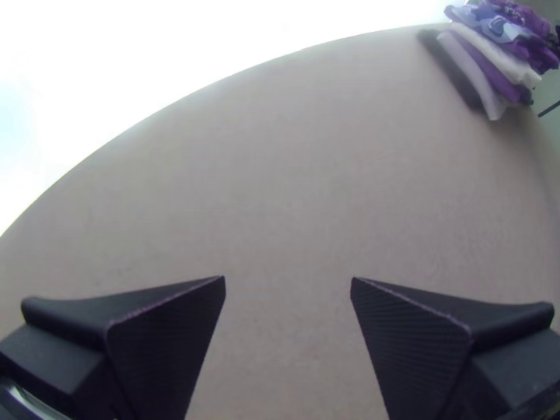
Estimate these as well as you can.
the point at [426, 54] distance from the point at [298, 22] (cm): 24.2
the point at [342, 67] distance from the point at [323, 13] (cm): 14.3
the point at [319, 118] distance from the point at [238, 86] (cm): 10.6
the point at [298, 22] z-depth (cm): 34.9
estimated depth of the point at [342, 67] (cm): 33.1
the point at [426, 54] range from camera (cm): 37.8
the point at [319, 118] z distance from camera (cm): 30.2
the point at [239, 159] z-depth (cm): 27.6
